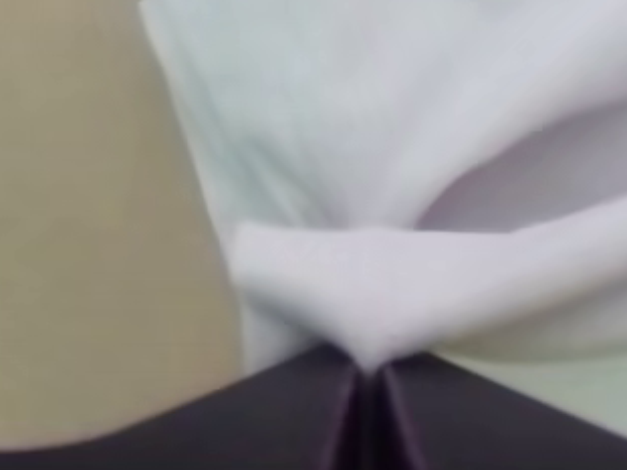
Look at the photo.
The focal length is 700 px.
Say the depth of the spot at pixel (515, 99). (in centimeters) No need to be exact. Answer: 17 centimeters
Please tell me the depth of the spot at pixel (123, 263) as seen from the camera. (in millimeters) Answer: 207 millimeters
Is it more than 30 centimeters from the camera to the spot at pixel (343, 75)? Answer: Nope
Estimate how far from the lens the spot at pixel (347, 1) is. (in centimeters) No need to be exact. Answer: 17 centimeters
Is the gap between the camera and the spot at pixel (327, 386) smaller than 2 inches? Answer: Nope
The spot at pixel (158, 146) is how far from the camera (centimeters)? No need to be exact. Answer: 20 centimeters
